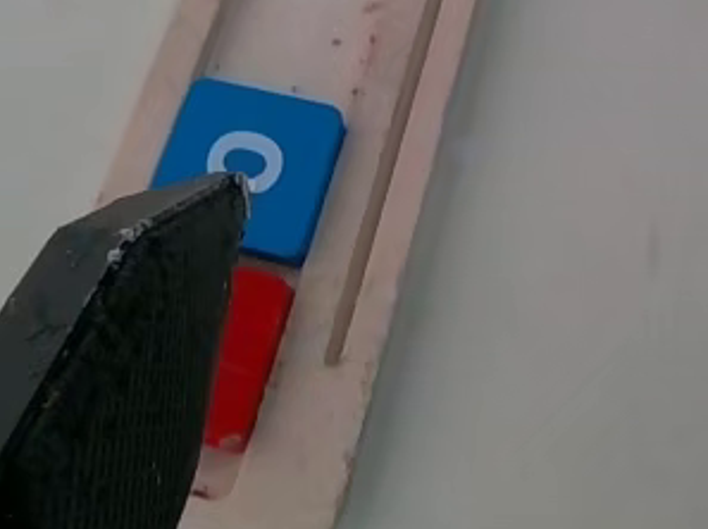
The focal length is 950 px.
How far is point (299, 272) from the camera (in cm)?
17.6
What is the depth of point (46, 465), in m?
0.061
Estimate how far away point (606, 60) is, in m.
0.199
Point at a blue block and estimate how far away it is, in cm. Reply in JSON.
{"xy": [282, 139], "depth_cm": 18.0}
